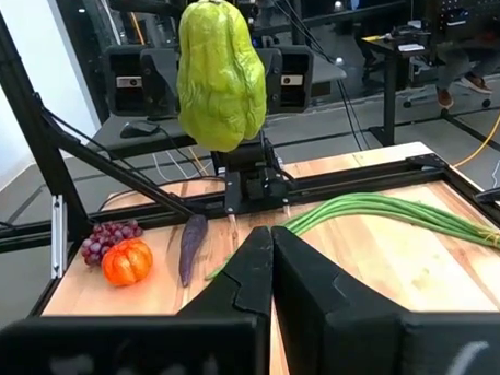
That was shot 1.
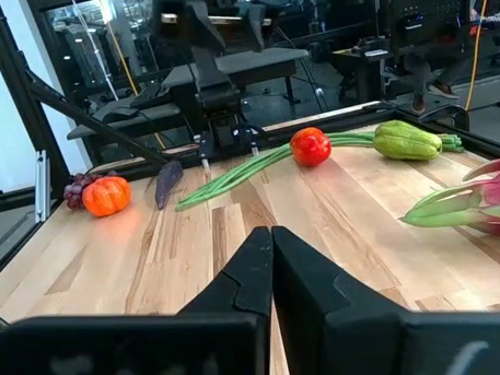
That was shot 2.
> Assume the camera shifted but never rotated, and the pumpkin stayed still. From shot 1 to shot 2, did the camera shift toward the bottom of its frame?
Yes.
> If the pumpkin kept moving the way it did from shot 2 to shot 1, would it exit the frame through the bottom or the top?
The bottom.
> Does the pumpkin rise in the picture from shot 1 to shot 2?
Yes.
